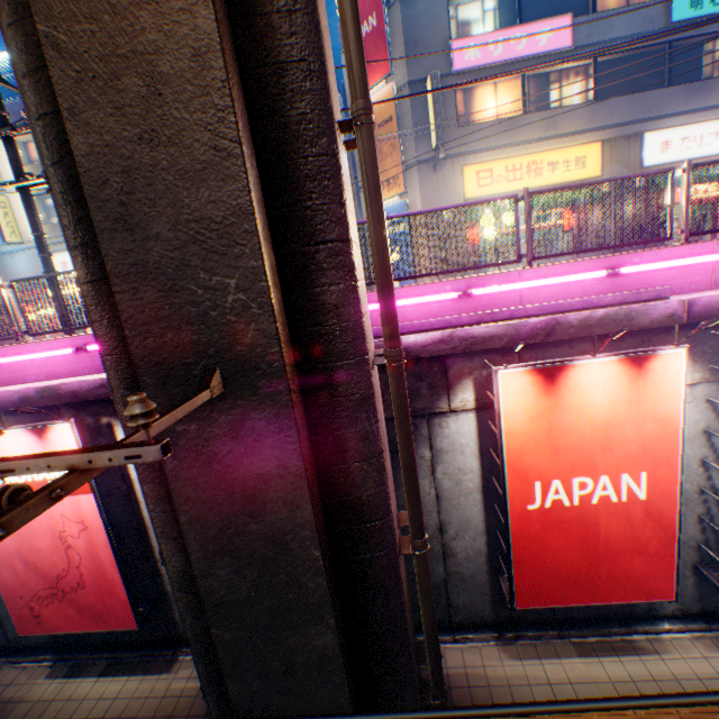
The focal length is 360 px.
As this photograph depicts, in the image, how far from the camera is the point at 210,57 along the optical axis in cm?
295

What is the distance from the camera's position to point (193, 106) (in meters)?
3.04

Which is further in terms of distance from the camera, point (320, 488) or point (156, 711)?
point (156, 711)

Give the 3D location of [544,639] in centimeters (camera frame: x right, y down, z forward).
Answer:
(360, 545, 700)

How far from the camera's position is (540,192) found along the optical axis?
6168mm

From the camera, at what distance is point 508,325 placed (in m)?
5.70

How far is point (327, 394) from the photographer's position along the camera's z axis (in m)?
3.92

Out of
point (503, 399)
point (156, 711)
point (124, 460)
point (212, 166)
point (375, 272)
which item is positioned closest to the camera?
point (124, 460)

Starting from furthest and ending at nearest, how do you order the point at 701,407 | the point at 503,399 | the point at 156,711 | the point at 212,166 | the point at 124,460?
the point at 156,711 > the point at 701,407 > the point at 503,399 > the point at 212,166 > the point at 124,460

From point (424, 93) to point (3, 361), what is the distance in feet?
30.2

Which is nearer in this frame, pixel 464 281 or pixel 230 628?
pixel 230 628

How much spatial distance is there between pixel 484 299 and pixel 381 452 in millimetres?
3432

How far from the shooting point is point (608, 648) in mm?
6672

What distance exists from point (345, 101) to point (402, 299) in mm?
17826

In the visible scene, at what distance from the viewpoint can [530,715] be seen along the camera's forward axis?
231 inches

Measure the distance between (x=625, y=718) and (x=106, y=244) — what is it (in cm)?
964

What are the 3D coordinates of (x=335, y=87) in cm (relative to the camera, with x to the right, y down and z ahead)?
(-28, -311, 411)

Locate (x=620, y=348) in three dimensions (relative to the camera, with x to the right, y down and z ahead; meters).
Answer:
(4.22, -0.17, 5.81)

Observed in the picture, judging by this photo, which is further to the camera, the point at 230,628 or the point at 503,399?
the point at 503,399

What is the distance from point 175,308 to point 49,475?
214 inches

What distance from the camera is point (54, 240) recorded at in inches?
785

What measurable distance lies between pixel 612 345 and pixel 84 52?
7361mm

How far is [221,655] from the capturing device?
14.3ft
